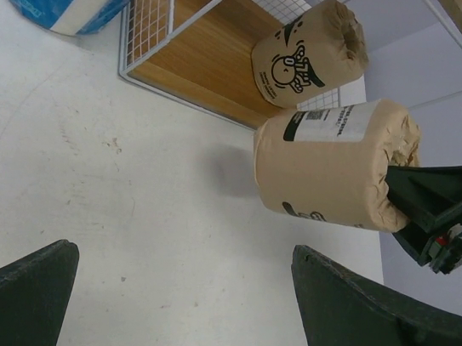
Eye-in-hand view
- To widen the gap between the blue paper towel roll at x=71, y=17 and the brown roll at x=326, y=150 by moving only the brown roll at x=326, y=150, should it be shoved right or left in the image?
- Right
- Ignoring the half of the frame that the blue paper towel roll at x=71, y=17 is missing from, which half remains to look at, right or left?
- Left
